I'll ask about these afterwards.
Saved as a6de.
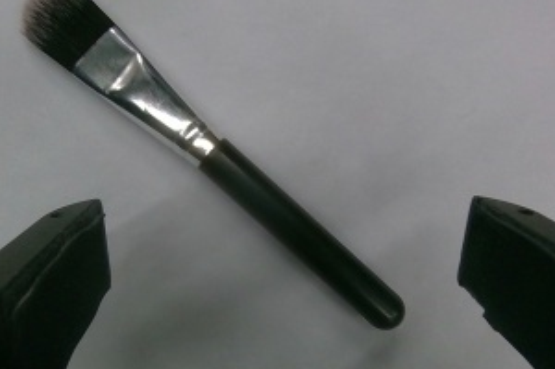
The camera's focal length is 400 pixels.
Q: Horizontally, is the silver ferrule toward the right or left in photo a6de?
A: left
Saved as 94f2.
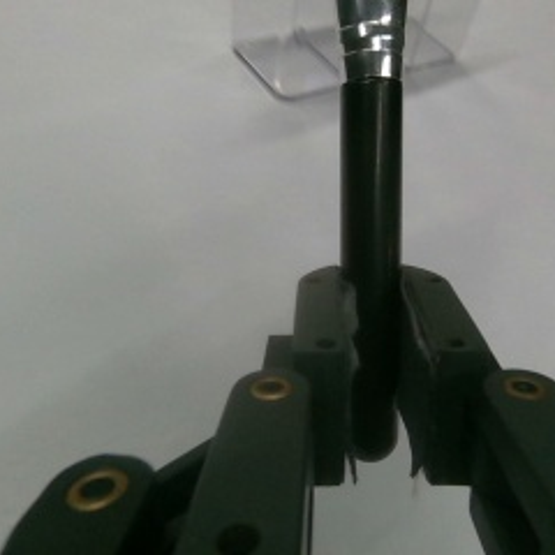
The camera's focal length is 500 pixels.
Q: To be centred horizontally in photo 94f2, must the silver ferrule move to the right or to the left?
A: left
